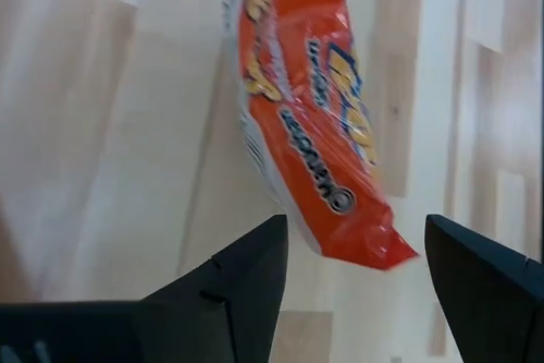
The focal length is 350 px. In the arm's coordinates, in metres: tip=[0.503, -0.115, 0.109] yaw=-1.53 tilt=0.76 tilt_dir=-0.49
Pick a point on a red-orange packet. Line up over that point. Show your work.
Red-orange packet: pixel (305, 122)
Where the gripper would land: (357, 232)
Offset right in the image ≈ -0.021 m
Offset up in the image ≈ 0.030 m
Image right, in the arm's axes = (cos(yaw), sin(yaw)) = (cos(-1.53), sin(-1.53)) = (0.041, -0.999)
Image up, in the arm's axes = (-sin(yaw), cos(yaw)) = (0.999, 0.041)
Move = offset right * image right + offset up * image up = -0.021 * (0.041, -0.999) + 0.030 * (0.999, 0.041) = (0.029, 0.022) m
Goal = tip + move = (0.503, -0.115) + (0.029, 0.022) = (0.532, -0.093) m
Length of the move = sqrt(0.029^2 + 0.022^2) = 0.036 m
Already lined up (within 0.02 m)? 0.036 >= 0.02, so no
